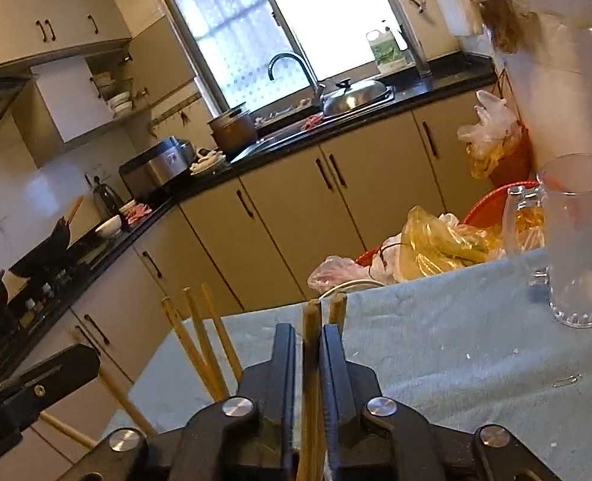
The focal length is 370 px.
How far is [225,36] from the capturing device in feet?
5.942

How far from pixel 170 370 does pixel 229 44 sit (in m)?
1.862

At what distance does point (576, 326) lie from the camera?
0.889 ft

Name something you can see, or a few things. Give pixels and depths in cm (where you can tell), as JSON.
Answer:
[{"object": "towel-covered table", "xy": [516, 364], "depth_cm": 27.9}, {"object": "frosted glass mug", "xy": [583, 238]}]

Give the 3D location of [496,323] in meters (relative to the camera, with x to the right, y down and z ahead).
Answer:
(0.208, 0.086, 0.334)

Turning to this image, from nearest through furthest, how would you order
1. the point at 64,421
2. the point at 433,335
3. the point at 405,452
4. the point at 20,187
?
1. the point at 405,452
2. the point at 433,335
3. the point at 64,421
4. the point at 20,187

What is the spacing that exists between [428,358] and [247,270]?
1420mm

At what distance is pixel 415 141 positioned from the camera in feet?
3.996

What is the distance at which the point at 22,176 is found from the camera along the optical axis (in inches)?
54.11

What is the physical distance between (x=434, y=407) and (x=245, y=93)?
6.496ft

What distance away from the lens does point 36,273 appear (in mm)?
1161

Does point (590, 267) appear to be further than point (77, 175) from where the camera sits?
No

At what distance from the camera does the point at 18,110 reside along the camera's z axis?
1.310m

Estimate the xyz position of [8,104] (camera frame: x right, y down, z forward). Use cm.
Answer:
(-119.6, -56.0, 109.5)

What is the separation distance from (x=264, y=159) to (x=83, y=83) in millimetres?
1047

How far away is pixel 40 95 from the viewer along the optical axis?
1.243 metres

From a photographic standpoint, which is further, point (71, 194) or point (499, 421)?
point (71, 194)

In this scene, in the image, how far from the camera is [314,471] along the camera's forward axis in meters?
0.161
